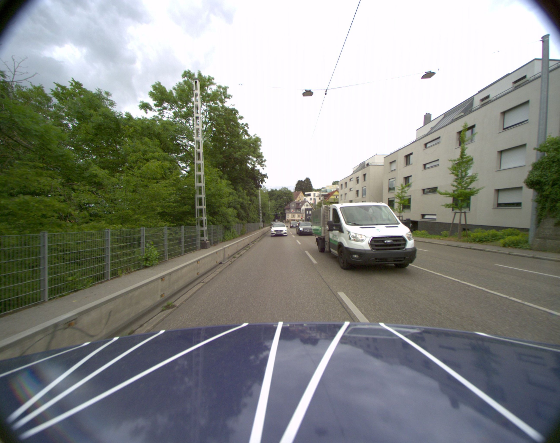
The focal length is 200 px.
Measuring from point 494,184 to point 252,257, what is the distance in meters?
19.0

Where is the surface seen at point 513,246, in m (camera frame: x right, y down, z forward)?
(11.77, 1.13, 9.98)

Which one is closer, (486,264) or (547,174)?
(486,264)

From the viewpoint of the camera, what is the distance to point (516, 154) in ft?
45.4

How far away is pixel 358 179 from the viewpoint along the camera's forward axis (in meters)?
42.7

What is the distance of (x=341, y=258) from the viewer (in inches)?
254

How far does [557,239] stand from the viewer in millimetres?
8400

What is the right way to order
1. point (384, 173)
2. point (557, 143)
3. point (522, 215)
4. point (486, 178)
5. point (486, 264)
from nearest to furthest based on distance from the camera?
point (486, 264), point (557, 143), point (522, 215), point (486, 178), point (384, 173)

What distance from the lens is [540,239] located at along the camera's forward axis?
353 inches

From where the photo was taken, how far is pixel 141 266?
19.9 feet

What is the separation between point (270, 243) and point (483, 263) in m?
11.7

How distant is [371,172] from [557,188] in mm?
29103

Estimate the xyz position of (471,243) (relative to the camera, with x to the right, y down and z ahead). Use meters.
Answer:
(11.91, 1.21, 12.31)

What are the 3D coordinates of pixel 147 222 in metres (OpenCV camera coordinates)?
(-5.90, -0.05, 8.69)

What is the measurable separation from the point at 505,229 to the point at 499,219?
859 millimetres

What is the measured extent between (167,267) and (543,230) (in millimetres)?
16006

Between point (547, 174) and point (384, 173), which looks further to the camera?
point (384, 173)

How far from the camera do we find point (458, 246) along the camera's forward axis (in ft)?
38.9

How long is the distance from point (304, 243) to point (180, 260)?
8649 mm

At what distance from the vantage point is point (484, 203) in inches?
618

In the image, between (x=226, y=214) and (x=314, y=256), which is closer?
(x=314, y=256)

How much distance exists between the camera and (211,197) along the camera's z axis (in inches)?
455

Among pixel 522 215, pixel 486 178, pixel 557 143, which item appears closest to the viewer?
pixel 557 143
